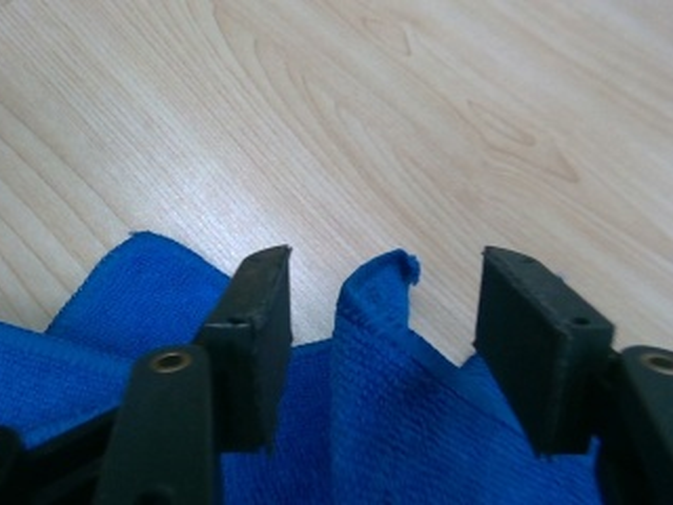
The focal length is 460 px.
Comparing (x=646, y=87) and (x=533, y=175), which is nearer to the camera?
(x=533, y=175)

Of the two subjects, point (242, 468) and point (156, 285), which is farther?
point (156, 285)

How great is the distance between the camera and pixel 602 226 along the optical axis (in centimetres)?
19.3

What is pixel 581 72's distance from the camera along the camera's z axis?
229 millimetres

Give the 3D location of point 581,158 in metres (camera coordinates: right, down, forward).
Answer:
(0.113, -0.043, 0.207)

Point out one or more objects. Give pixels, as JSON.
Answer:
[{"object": "cloth", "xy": [377, 289]}]

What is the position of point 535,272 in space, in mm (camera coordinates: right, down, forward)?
(39, 4, 89)

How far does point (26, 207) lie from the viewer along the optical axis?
0.17m

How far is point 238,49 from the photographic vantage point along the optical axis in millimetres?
215

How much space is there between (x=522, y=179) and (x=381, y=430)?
0.14 m

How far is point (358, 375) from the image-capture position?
0.368 feet

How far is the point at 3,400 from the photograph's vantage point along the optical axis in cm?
12.1

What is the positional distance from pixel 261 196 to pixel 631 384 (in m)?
0.15

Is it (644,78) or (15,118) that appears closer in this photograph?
(15,118)

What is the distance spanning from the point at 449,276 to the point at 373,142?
0.07m

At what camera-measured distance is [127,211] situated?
0.582ft

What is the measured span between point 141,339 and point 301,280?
0.06 m

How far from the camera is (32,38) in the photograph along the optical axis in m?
0.21
